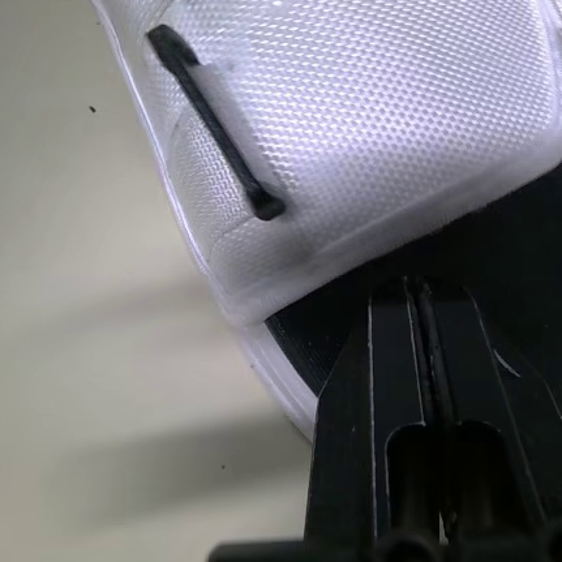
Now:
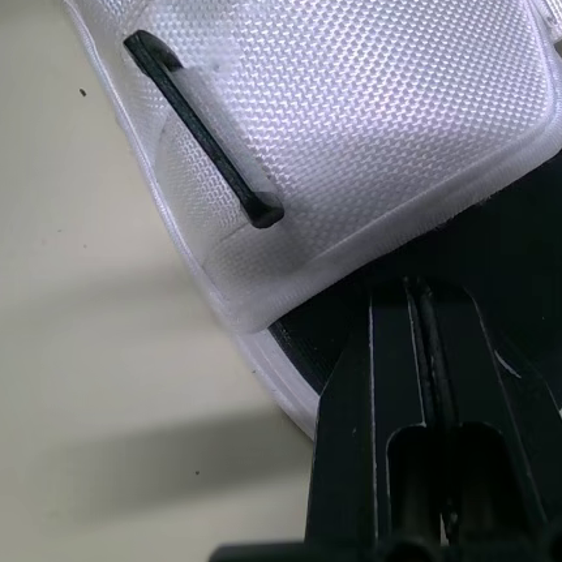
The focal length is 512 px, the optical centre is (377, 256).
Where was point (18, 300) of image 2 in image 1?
[39, 307]
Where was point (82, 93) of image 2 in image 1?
[91, 106]
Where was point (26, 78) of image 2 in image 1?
[37, 96]
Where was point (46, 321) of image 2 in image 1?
[66, 326]
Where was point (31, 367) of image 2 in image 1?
[54, 370]
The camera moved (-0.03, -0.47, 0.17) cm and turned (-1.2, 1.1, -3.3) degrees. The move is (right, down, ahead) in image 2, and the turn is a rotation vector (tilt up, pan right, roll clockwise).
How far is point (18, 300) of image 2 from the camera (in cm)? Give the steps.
Match in image 1: (39, 307)
Lens distortion: small
With the camera's turn undone = (39, 307) rotated by (1.2, -1.1, 3.3) degrees = (23, 277)
Parallax in y = 277 − 300 = -23 px
Pixels from centre = 277 − 256 = 21 px
Depth = (focal length × move down − pixels from centre × move ahead) / parallax = (512 × (-0.47) − 21 × 0.17) / (-23) = (-240.64 − 3.57) / (-23) = -244.21 / (-23) = 10.6 cm
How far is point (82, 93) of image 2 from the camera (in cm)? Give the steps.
Match in image 1: (91, 106)
Lens distortion: small
With the camera's turn undone = (91, 106) rotated by (1.2, -1.1, 3.3) degrees = (86, 76)
Parallax in y = 76 − 93 = -17 px
Pixels from centre = 76 − 256 = -180 px
Depth = (focal length × move down − pixels from centre × move ahead) / parallax = (512 × (-0.47) − (-180) × 0.17) / (-17) = (-240.64 − (-30.6)) / (-17) = -210.04 / (-17) = 12.4 cm
